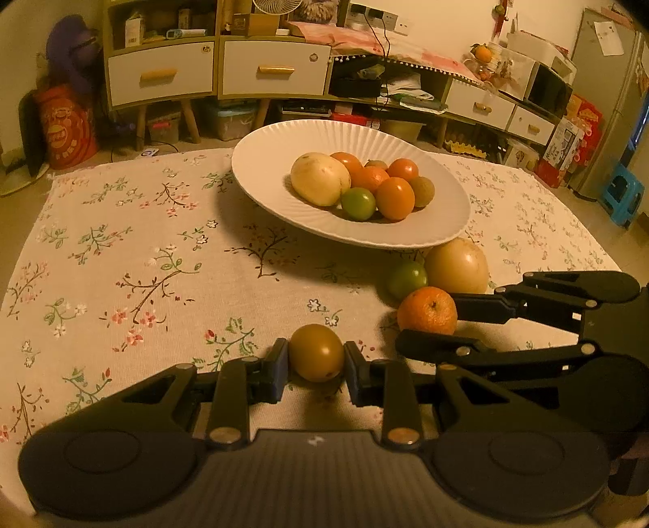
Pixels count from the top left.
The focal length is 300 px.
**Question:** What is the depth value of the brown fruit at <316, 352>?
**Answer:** about 14.2 centimetres

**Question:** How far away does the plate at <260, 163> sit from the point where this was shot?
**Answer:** about 24.2 centimetres

